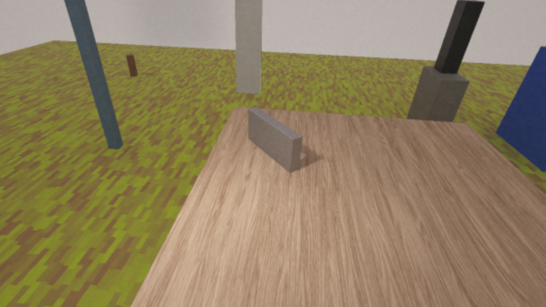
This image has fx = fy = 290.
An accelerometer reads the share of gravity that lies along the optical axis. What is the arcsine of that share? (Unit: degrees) 31°.
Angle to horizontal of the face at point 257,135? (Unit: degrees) 90°.
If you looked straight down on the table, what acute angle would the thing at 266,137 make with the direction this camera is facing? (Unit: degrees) 36°.
